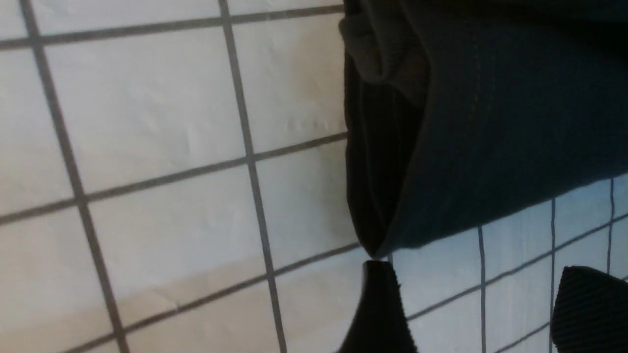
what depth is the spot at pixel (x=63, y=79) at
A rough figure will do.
0.11 metres
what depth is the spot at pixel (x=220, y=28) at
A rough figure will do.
0.12 metres
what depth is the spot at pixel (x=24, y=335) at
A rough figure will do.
0.12 metres
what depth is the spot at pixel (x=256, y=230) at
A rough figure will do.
0.14 metres
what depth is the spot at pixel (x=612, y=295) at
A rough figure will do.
0.10 metres
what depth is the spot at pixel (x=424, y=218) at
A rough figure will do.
0.13 metres
